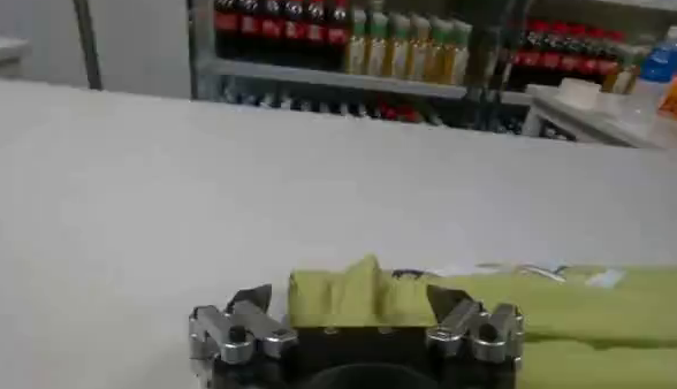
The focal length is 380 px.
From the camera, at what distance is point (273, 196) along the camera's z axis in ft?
1.25

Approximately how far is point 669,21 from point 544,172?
169.1 centimetres

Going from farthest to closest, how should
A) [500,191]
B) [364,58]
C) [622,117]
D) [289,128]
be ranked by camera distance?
[364,58], [622,117], [289,128], [500,191]

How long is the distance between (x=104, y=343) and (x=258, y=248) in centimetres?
12.4

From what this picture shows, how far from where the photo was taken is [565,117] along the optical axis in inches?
41.93

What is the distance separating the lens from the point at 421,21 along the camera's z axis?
1.28 m

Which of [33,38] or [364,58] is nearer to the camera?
[364,58]

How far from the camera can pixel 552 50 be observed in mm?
1354

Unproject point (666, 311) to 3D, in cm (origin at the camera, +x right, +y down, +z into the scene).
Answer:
(23.6, 8.4, 27.8)

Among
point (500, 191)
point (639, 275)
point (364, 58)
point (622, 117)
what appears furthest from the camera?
point (364, 58)

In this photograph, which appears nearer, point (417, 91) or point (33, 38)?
point (417, 91)

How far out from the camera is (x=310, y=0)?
1233 millimetres

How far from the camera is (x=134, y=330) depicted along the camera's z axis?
21.7 centimetres

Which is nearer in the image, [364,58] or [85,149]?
[85,149]

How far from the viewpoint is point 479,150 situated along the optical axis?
58.2cm

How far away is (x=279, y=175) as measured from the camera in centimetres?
42.3

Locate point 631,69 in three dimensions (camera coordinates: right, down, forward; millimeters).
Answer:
(1046, -446, 1381)

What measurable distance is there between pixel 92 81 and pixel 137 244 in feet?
6.32

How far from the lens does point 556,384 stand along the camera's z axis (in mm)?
211

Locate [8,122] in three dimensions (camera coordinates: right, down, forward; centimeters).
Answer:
(-40.7, -8.9, 45.6)

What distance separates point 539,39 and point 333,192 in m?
1.29

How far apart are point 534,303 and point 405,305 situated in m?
0.10

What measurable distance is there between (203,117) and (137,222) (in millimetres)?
279
